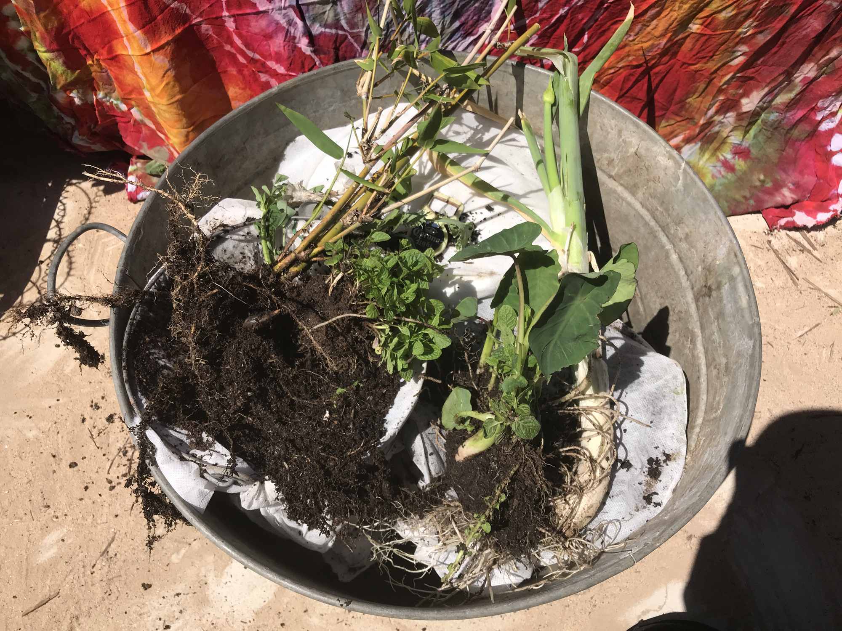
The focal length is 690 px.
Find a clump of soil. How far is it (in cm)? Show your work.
Position in the image: (271, 383)
Endpoints: (165, 261), (412, 509)
Span in the image = √((412 − 165)² + (509 − 261)²) = 350 px
True span ≈ 32.1 cm
Depth = focal length × true span / span in the image = 690 × 32.1 / 350 = 63.3 cm
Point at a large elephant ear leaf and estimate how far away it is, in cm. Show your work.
Position in the image: (571, 320)
Endpoints: (541, 371), (602, 271)
Span in the image = √((602 − 541)² + (371 − 271)²) = 117 px
True span ≈ 9.8 cm
Depth = focal length × true span / span in the image = 690 × 9.8 / 117 = 57.8 cm
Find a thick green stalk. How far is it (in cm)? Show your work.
Position in the image: (572, 164)
Endpoints: (566, 53), (577, 270)
Span in the image = √((577 − 566)² + (270 − 53)²) = 217 px
True span ≈ 21.1 cm
Depth = focal length × true span / span in the image = 690 × 21.1 / 217 = 67.1 cm
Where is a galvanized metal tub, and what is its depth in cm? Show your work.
Position in the image: (630, 208)
Endpoints: (119, 283), (756, 324)
Span in the image = √((756 − 119)² + (324 − 283)²) = 638 px
True span ≈ 66.4 cm
Depth = focal length × true span / span in the image = 690 × 66.4 / 638 = 71.8 cm
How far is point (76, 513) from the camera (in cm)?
89.8
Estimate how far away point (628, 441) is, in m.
0.738
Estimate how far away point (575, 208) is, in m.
0.679
